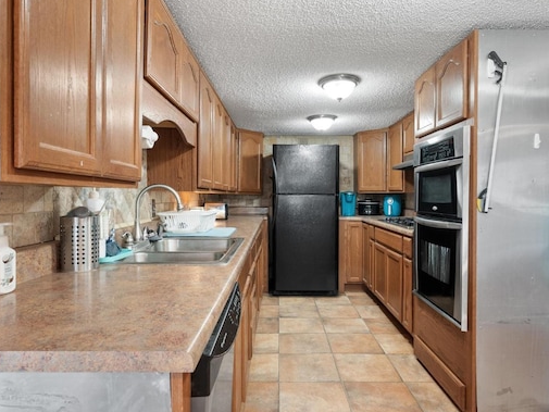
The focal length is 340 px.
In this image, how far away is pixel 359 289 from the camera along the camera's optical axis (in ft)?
14.2

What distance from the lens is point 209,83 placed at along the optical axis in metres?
2.52

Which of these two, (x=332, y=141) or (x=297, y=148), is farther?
(x=332, y=141)

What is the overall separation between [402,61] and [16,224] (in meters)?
2.27

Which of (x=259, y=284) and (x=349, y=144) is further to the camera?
(x=349, y=144)

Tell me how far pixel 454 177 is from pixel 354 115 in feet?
6.21

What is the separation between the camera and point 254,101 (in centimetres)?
312

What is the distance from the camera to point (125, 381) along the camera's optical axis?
620 mm

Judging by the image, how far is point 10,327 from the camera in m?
0.68

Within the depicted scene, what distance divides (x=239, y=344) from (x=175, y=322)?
0.86m

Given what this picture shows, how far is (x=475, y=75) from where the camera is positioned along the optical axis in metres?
1.80

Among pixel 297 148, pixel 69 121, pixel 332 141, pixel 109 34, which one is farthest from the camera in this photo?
pixel 332 141

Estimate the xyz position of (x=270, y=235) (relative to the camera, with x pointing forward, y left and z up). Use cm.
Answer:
(403, 6, -35)

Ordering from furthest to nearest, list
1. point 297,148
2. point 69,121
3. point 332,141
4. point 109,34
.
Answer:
point 332,141
point 297,148
point 109,34
point 69,121

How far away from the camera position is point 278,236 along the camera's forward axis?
3.96m

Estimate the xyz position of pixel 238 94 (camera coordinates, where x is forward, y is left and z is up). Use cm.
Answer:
(289, 32, 97)

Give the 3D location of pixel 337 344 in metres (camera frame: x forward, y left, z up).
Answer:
(2.73, -0.50, -1.10)

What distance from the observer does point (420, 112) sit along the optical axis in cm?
249

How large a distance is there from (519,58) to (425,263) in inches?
50.8

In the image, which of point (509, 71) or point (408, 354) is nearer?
point (509, 71)

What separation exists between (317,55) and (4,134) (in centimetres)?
188

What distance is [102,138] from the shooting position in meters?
0.99

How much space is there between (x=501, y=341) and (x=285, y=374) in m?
1.26
